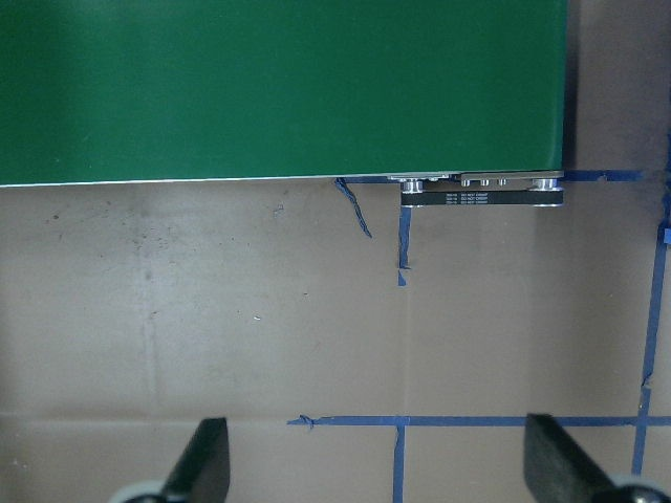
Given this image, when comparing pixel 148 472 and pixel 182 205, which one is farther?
pixel 148 472

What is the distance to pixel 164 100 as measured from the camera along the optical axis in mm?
375

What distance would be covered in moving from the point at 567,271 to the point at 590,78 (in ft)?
0.574

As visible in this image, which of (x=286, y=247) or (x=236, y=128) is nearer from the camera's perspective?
(x=236, y=128)

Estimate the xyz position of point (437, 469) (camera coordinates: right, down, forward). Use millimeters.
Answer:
(101, 221, 492)

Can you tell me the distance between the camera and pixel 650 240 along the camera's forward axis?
451 millimetres

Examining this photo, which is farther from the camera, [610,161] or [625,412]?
[625,412]

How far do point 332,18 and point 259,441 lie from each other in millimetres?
396

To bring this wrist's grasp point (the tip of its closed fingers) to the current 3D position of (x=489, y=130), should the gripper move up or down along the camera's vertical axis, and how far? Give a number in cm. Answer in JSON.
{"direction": "up", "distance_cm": 15.0}

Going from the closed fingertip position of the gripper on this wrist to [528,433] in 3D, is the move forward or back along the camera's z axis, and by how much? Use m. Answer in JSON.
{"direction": "back", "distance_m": 0.019}

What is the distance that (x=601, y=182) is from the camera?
444mm

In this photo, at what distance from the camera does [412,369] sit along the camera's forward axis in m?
0.477

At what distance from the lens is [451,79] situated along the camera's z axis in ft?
1.207

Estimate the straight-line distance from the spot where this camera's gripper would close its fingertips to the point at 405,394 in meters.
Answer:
0.336

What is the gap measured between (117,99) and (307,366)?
28.9cm

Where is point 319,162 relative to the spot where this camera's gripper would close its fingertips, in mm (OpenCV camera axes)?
(-26, -126, 217)

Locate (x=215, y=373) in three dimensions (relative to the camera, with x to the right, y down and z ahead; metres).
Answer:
(-0.121, 0.121, 0.483)

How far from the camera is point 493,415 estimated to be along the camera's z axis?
481mm

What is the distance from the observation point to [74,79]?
0.376 metres

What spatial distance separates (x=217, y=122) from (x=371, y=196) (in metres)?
0.153

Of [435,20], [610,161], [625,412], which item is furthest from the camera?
[625,412]

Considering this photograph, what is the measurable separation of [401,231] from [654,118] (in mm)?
246

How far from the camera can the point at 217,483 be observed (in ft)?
0.437

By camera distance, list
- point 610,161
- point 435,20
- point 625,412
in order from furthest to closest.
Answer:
point 625,412
point 610,161
point 435,20

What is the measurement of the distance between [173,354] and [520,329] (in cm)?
33.9

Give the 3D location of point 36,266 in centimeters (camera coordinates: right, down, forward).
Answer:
(-29.2, 1.5, 47.1)

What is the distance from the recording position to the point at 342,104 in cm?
37.2
